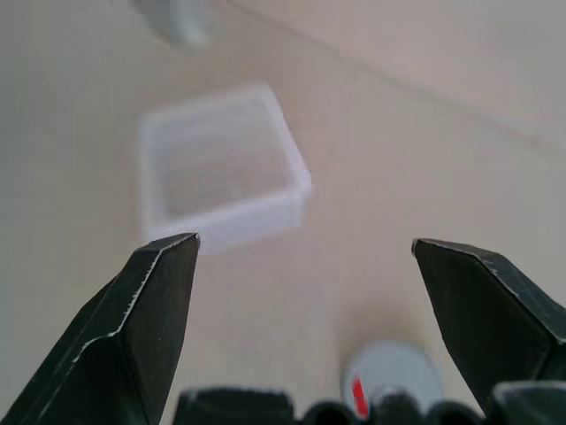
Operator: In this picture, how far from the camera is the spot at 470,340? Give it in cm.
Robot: Approximately 7.7 cm
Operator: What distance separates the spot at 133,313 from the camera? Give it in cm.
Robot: Approximately 6.1 cm
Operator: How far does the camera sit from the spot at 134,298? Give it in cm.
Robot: Approximately 6.3 cm
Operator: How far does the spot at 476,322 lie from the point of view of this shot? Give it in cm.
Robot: Approximately 7.5 cm
